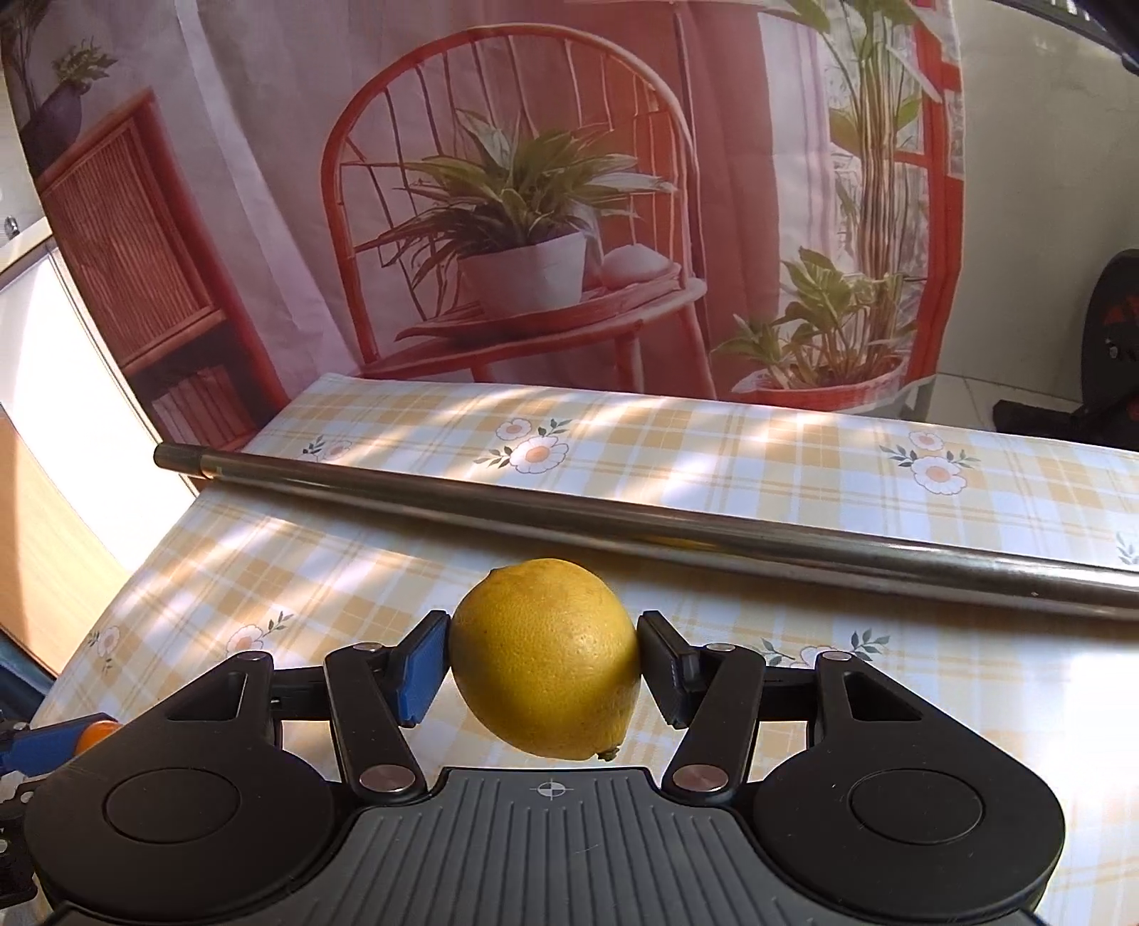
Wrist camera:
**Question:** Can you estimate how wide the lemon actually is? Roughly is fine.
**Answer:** 5 cm

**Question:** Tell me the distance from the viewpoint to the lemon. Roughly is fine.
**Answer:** 11 cm

